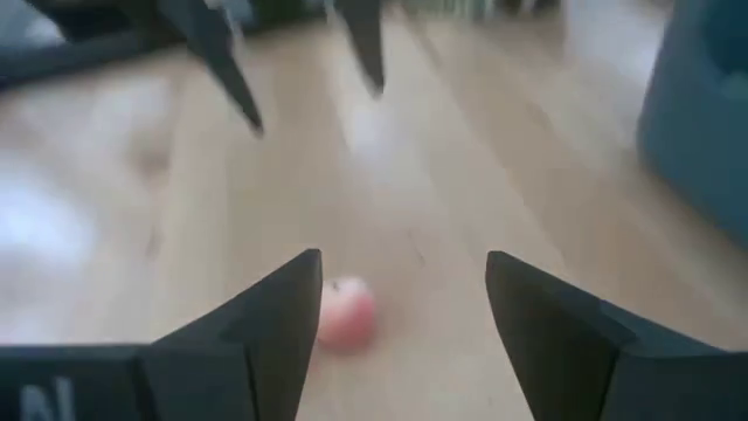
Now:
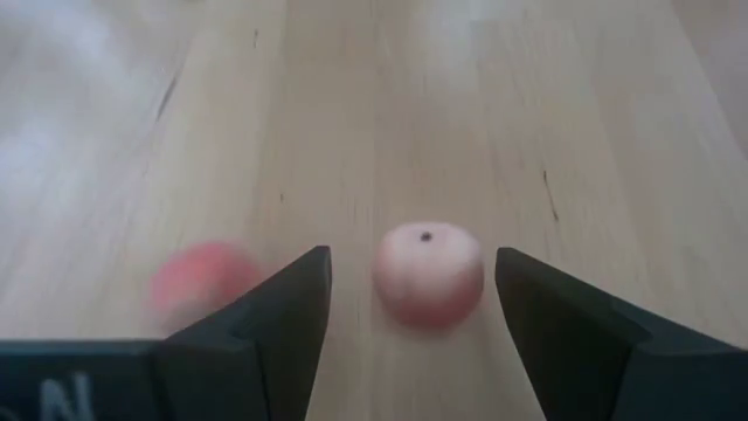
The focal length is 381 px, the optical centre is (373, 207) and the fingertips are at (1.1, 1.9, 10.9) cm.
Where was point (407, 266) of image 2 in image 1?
[327, 308]
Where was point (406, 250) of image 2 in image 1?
[326, 298]
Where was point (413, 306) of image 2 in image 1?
[334, 339]
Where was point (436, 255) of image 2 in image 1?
[343, 298]
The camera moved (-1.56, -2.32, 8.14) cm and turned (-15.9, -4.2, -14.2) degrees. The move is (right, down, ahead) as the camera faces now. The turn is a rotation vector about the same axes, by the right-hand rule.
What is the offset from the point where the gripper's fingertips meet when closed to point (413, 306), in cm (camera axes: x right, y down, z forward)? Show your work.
In image 1: (334, 339)
Lens distortion: small
With the camera's turn undone = (334, 339) rotated by (15.9, 4.2, 14.2) degrees = (346, 220)
Parallax in y = 220 - 306 = -86 px
Pixels from centre = 220 - 207 = 13 px
Depth = (focal length * move down - pixels from centre * move ahead) / parallax = (381 * (-2.32) - 13 * 8.14) / (-86) = (-883.92 - 105.82) / (-86) = -989.74 / (-86) = 11.5 cm
Right of the camera = (x - centre x) * depth / focal length = (413 - 373) * 11.5 / 381 = 1.2 cm
Down from the camera = (y - centre y) * depth / focal length = (306 - 207) * 11.5 / 381 = 3.0 cm
From the fingertips = (right, down, depth) - fingertips = (1.2, 3.0, 11.5) - (1.1, 1.9, 10.9) = (0.1, 1.1, 0.6) cm
Would closing now pinch that exact spot? maybe
